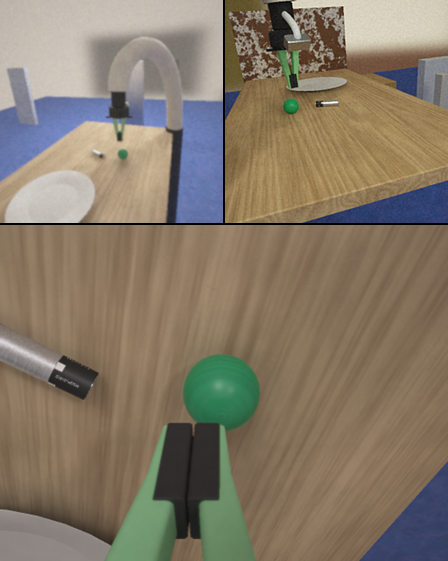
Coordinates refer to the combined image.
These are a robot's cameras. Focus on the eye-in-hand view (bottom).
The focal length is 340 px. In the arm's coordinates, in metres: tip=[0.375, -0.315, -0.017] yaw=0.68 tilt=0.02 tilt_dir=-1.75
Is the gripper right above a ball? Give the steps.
Ball: pixel (221, 391)
Going straight down, the gripper lands at: (200, 386)
Gap right in the picture ≈ 0.011 m
Gap up in the picture ≈ 0.000 m
Picture right, in the arm's axes = (cos(yaw), sin(yaw)) = (cos(0.68), sin(0.68)) = (0.778, 0.629)
Picture up, in the arm's axes = (-sin(yaw), cos(yaw)) = (-0.629, 0.778)
Move = gap right * picture right + gap up * picture up = 0.011 * (0.778, 0.629) + 0.000 * (-0.629, 0.778) = (0.009, 0.007) m
Goal = tip + move = (0.375, -0.315) + (0.009, 0.007) = (0.384, -0.308) m
Distance to move = sqrt(0.009^2 + 0.007^2) = 0.011 m
Lined up (within 0.02 m)? 0.011 < 0.02, so yes
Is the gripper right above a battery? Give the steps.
Battery: pixel (44, 363)
Going straight down, the gripper lands at: (200, 386)
Gap right in the picture ≈ -0.085 m
Gap up in the picture ≈ 0.002 m
Picture right, in the arm's axes = (cos(yaw), sin(yaw)) = (cos(0.68), sin(0.68)) = (0.778, 0.629)
Picture up, in the arm's axes = (-sin(yaw), cos(yaw)) = (-0.629, 0.778)
Move = gap right * picture right + gap up * picture up = -0.085 * (0.778, 0.629) + 0.002 * (-0.629, 0.778) = (-0.067, -0.052) m
Goal = tip + move = (0.375, -0.315) + (-0.067, -0.052) = (0.308, -0.367) m
Distance to move = sqrt((-0.067)^2 + (-0.052)^2) = 0.085 m
Lined up (within 0.02 m)? 0.085 >= 0.02, so no
